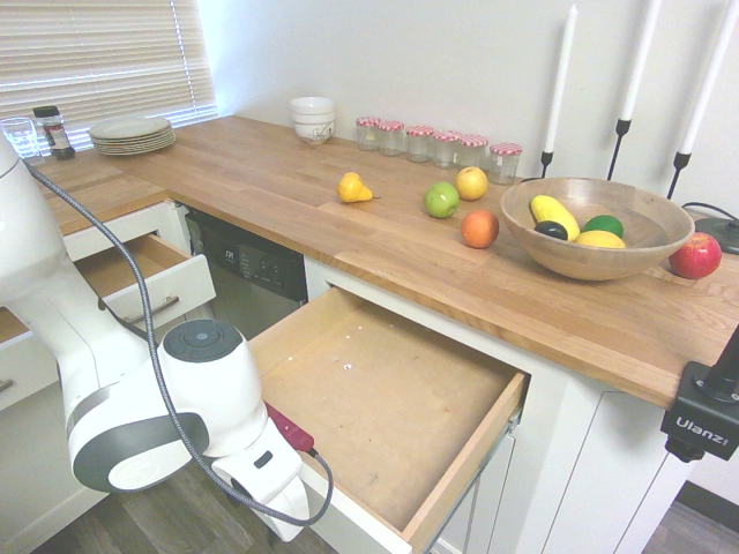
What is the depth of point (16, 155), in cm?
27.8
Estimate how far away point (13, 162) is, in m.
0.270
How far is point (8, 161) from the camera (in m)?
0.266
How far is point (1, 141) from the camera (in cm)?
26.6
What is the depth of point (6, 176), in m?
0.262
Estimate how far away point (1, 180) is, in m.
0.259
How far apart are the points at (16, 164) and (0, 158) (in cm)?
1.3
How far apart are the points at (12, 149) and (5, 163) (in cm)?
1.7
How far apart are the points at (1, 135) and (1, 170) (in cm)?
2.5
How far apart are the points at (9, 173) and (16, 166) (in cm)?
0.9
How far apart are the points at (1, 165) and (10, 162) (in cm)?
0.9
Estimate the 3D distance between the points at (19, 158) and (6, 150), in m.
0.013
